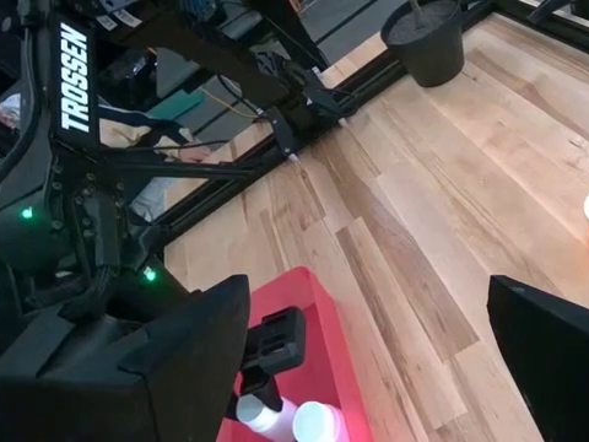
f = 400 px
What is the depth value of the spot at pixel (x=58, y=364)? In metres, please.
Somewhere near 0.244m.

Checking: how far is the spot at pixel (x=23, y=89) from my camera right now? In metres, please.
It's roughly 0.320m from the lens.

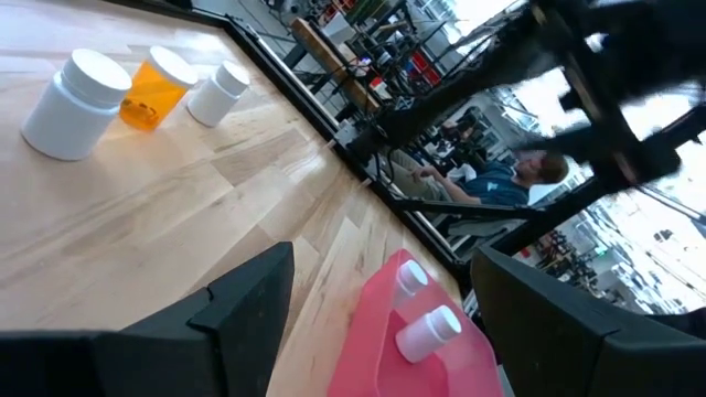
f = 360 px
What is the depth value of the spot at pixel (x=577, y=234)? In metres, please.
Somewhere near 4.035m.

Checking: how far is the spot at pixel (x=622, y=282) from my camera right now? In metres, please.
It's roughly 3.723m from the lens.

